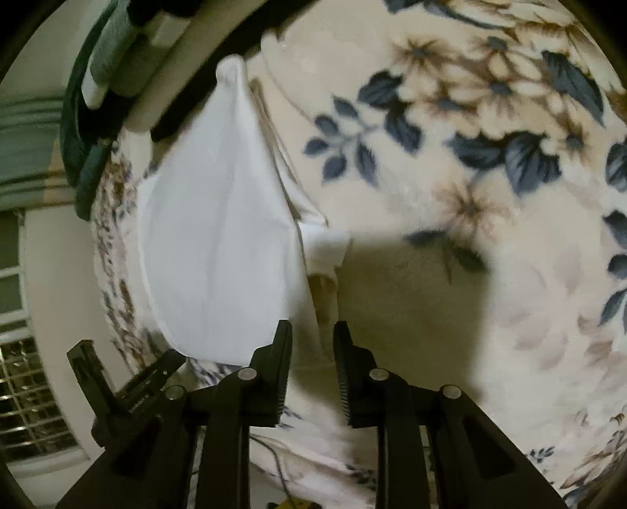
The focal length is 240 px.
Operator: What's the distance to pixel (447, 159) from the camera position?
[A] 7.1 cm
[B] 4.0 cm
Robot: A
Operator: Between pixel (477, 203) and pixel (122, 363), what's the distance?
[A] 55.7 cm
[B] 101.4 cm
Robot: B
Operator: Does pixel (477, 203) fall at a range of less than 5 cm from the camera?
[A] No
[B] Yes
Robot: A
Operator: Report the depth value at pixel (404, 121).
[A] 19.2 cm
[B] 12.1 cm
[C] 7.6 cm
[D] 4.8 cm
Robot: C
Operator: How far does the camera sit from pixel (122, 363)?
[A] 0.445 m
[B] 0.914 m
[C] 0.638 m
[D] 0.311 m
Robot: C
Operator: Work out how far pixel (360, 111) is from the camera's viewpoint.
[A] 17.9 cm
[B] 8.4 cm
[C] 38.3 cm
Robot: B
